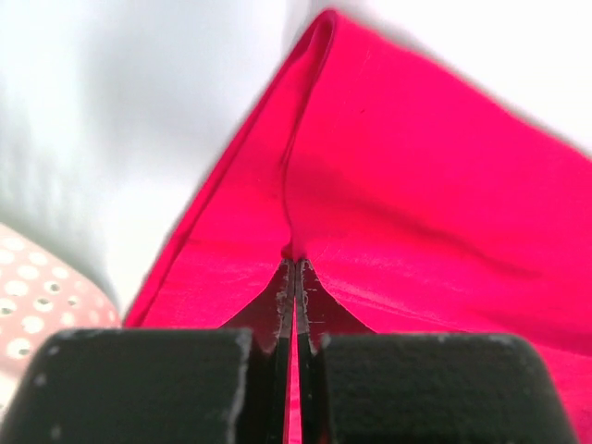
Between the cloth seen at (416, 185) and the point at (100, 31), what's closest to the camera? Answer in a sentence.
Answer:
Between the cloth seen at (416, 185) and the point at (100, 31), the one that comes first in depth is the point at (100, 31).
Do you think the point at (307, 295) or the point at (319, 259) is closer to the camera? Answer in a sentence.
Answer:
The nearer to the camera, of the point at (307, 295) and the point at (319, 259), is the point at (307, 295).
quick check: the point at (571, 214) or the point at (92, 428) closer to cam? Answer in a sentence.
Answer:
In this photo, of the point at (571, 214) and the point at (92, 428), the one closer to the camera is the point at (92, 428).
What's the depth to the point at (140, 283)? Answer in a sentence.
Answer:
The point at (140, 283) has a depth from the camera of 0.202 m.
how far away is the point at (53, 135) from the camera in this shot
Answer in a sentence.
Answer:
Seen from the camera, the point at (53, 135) lies at a depth of 0.160 m.
